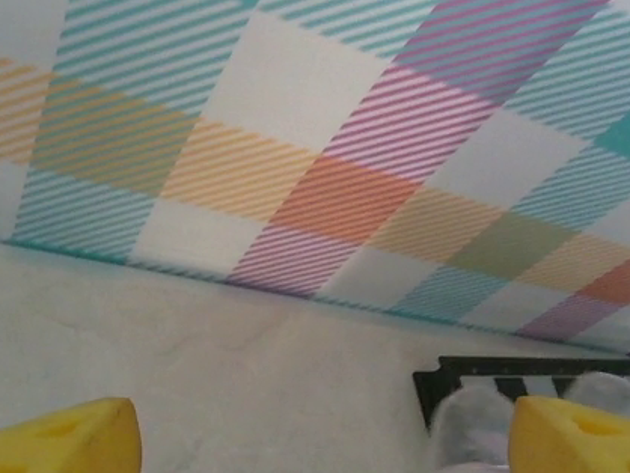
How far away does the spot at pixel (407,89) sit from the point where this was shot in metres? The picture puts the spot at pixel (407,89) at a depth of 0.363 m.
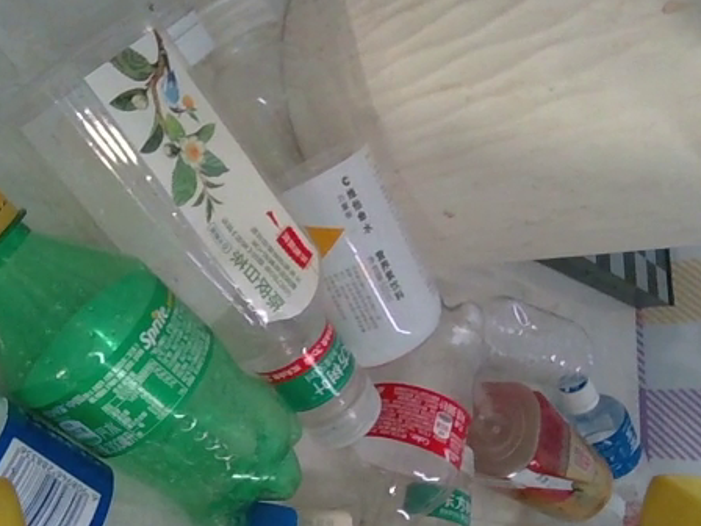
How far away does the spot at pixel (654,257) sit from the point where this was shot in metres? The picture puts the spot at pixel (654,257) at a depth of 0.731 m.
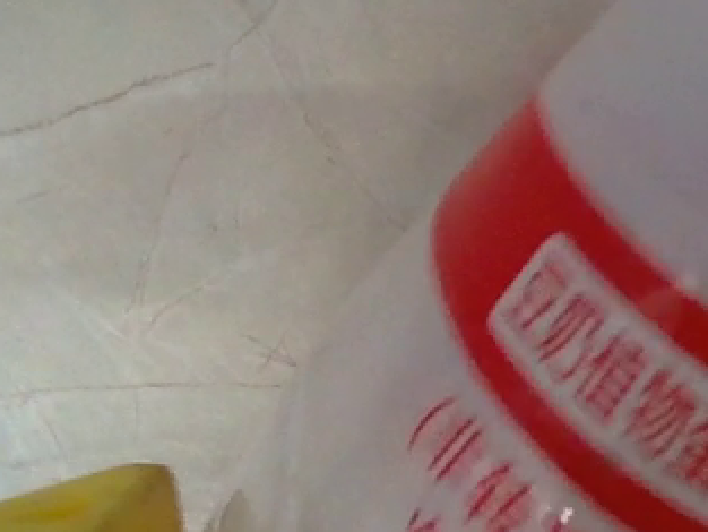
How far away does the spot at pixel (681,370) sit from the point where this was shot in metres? The picture puts the spot at pixel (681,370) at a depth of 0.059 m.
